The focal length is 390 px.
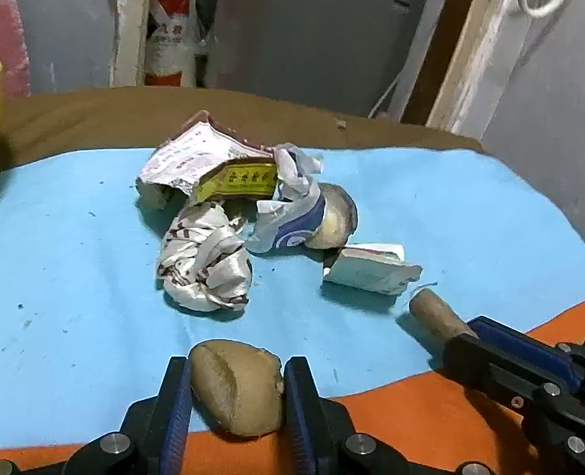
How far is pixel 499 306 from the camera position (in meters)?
0.185

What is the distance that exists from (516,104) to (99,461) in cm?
101.5

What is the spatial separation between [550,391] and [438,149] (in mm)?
209

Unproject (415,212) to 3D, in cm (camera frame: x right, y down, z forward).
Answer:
(7.6, -1.6, 23.2)

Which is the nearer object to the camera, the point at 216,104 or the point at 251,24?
the point at 216,104

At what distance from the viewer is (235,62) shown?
3.785ft

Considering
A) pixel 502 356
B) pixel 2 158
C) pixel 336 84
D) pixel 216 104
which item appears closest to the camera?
pixel 502 356

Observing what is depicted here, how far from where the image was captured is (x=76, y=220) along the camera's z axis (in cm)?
15.3

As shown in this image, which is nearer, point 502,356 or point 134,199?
point 502,356

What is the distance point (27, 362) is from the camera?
10.1cm

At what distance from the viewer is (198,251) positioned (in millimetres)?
137

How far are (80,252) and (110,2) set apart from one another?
0.528 meters

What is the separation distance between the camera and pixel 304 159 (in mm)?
168

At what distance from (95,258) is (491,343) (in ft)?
0.547

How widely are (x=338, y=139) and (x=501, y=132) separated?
2.638ft

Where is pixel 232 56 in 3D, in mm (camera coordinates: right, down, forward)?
(-176, -590, 1170)

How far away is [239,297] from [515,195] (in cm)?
22.6

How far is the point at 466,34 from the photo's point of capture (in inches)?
29.70

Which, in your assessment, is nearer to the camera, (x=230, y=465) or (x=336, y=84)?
(x=230, y=465)

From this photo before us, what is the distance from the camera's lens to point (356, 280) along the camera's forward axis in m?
0.167

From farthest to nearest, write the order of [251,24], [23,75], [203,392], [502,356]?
[251,24], [23,75], [502,356], [203,392]

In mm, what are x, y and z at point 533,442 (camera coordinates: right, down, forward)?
(85, 65, 101)

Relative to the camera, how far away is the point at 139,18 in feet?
1.702
